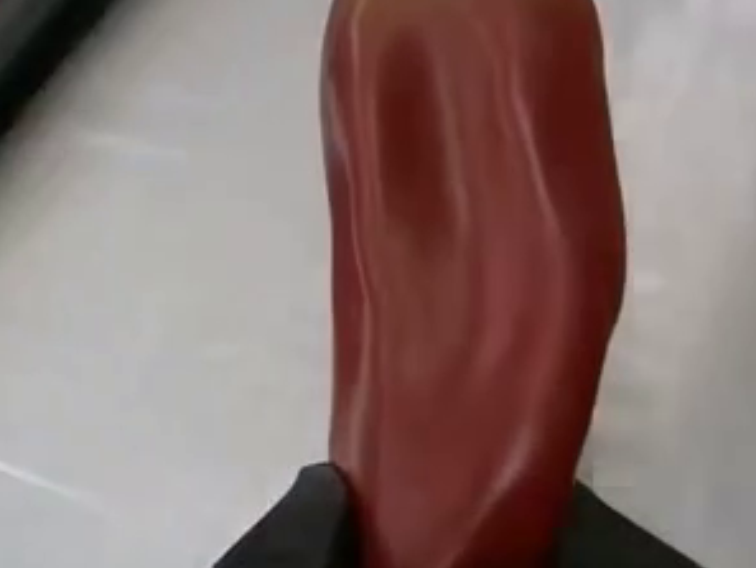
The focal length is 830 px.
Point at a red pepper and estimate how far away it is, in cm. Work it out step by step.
Location: (464, 103)
Opposite edges: (334, 338), (609, 331)
Span in the image = sqrt((609 - 334)^2 + (338 - 331)^2) = 275 px
Actual span ≈ 3.3 cm
Depth = focal length * actual span / span in the image = 830 * 3.3 / 275 = 10.0 cm
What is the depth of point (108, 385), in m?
0.164
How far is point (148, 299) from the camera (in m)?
0.174
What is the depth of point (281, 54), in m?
0.203
